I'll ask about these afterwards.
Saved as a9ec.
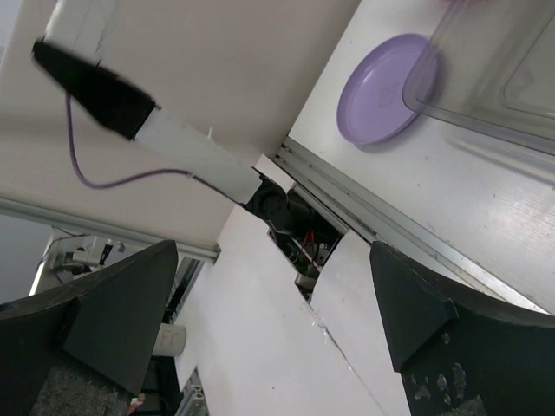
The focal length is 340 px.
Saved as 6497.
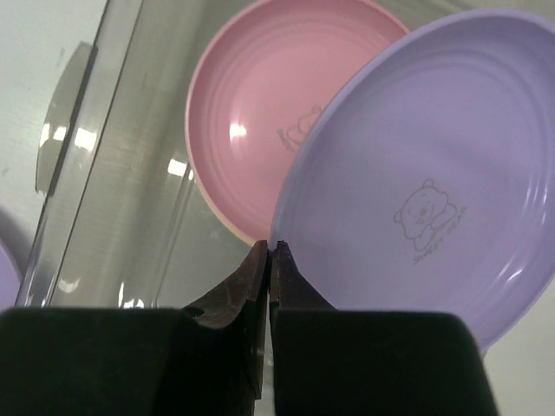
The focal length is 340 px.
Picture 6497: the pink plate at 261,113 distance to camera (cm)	25.2
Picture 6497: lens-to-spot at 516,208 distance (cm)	18.4
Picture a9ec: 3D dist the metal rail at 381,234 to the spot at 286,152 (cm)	37.4
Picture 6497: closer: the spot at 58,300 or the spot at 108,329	spot at 108,329
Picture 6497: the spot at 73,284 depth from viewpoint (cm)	28.4
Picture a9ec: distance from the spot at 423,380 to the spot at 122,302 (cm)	8.9
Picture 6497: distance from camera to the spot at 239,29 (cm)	23.2
